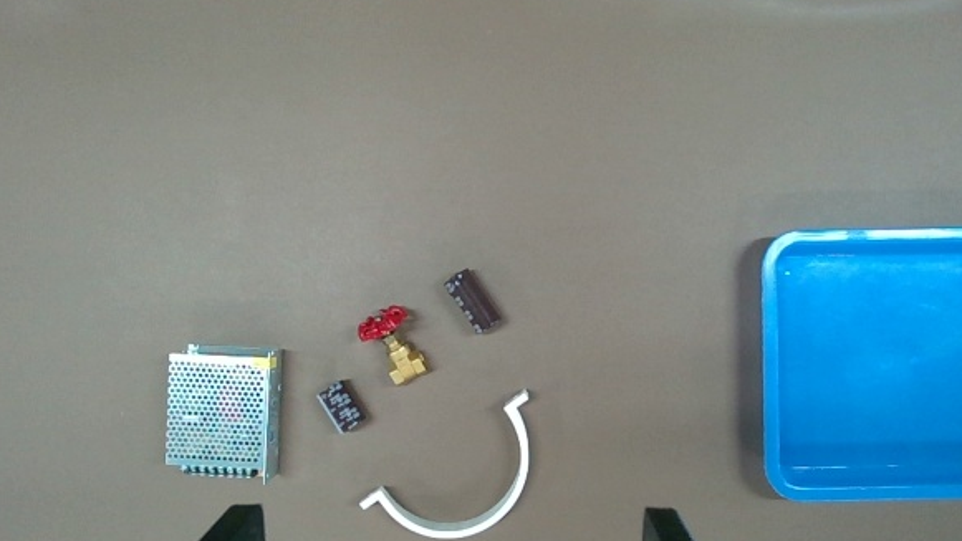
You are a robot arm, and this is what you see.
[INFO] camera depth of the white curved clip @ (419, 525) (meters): 0.636
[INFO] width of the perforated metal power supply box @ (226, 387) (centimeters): 10.6
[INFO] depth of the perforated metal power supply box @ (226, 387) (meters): 0.619
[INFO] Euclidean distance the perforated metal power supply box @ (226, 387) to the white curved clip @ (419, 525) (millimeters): 232
